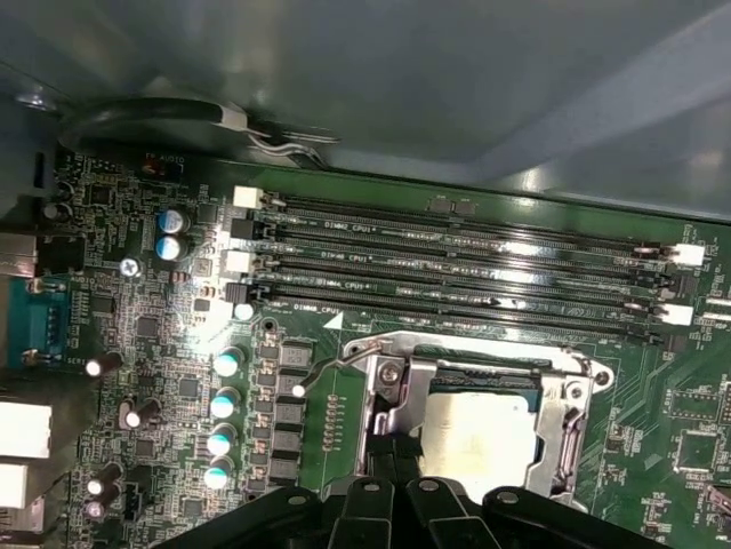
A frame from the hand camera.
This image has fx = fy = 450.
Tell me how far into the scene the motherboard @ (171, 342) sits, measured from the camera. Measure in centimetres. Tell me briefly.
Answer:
I'd say 16.3 centimeters.
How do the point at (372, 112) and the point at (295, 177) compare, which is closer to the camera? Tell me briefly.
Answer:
The point at (372, 112), by the look of it.
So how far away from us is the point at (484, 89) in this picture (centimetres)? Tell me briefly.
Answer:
Roughly 7.9 centimeters.
